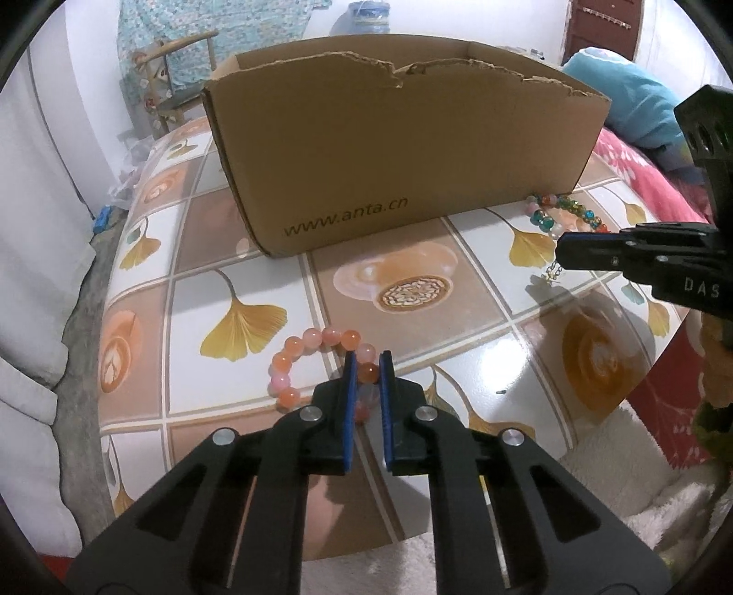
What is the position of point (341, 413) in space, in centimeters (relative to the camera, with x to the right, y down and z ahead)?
(-0.8, 3.7, 8.0)

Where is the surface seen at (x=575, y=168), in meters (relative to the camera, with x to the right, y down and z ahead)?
(0.195, -0.116, 0.193)

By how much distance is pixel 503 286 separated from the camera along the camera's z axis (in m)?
0.16

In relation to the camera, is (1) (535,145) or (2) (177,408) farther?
(1) (535,145)

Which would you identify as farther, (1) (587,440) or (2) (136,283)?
(2) (136,283)

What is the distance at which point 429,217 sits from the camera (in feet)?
0.61

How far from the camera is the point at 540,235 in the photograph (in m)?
0.18

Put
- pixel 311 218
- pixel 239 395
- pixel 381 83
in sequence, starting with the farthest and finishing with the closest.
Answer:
pixel 311 218 → pixel 239 395 → pixel 381 83

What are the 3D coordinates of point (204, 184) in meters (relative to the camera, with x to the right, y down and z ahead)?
(-0.162, -0.106, 0.228)

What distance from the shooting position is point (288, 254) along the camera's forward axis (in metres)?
0.17

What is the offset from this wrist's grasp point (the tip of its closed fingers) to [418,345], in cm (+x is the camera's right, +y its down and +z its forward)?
(2.5, -0.8, 0.7)

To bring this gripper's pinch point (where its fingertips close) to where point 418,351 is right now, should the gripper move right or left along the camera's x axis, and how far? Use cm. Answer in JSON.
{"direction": "right", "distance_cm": 2.5}

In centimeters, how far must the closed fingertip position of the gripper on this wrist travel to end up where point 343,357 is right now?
1.3

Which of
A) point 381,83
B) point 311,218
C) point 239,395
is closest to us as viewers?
point 381,83

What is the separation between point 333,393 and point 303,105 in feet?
0.37

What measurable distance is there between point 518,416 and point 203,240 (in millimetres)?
231

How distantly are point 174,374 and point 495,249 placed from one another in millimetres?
213

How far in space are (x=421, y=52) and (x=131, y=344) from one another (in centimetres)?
41.6

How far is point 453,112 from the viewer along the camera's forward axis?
0.12 m

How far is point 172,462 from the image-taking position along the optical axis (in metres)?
0.10

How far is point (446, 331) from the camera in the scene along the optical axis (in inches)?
5.57

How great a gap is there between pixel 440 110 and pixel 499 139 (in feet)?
0.17

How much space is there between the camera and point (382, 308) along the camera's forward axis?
150 millimetres

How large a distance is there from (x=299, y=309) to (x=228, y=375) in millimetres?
53

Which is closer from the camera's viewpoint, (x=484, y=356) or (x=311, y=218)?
(x=484, y=356)

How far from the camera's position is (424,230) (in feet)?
0.60

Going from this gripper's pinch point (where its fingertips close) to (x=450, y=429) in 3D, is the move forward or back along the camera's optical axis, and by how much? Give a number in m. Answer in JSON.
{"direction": "back", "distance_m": 0.061}
